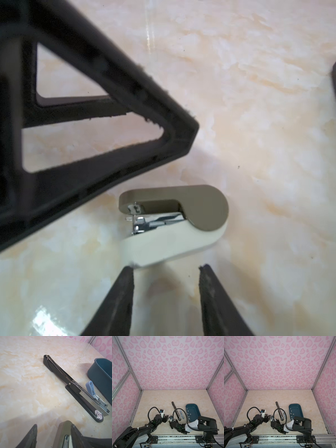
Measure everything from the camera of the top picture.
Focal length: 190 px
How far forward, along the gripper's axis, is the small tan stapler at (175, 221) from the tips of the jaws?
2.2 cm
